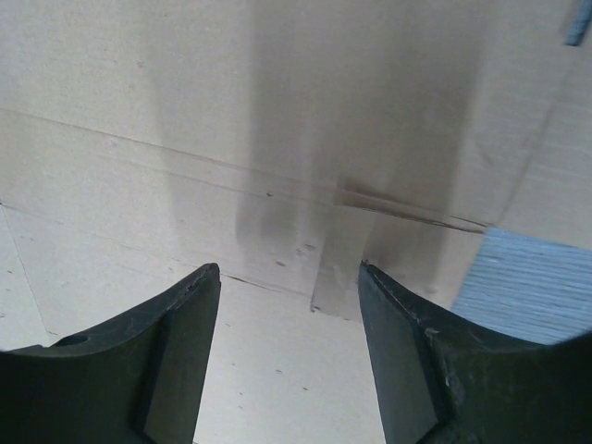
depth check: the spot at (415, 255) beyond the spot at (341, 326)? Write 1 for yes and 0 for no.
0
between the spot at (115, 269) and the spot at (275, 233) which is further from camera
the spot at (115, 269)
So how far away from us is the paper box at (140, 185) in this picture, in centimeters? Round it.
approx. 18 centimeters
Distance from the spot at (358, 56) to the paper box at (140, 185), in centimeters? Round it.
approx. 12 centimeters
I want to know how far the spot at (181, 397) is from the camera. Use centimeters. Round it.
approx. 10 centimeters
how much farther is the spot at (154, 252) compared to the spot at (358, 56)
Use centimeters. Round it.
approx. 8 centimeters
